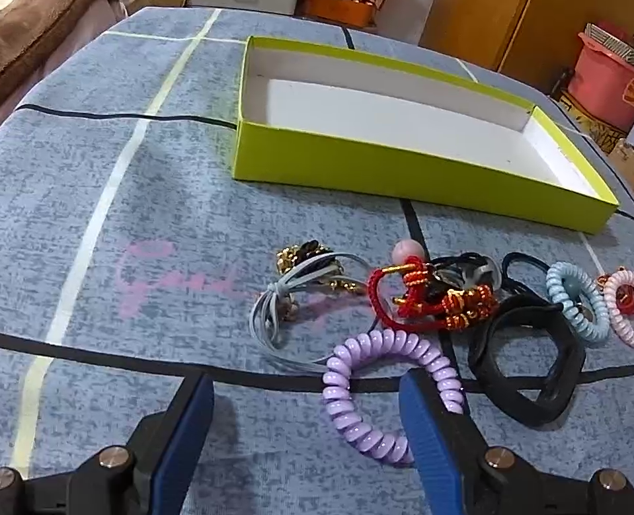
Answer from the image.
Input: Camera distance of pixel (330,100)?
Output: 29.1 cm
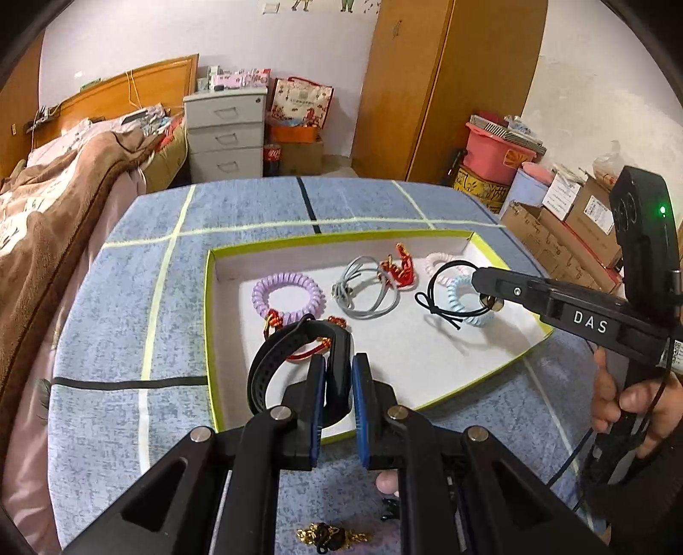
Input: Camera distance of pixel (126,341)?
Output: 14.9 cm
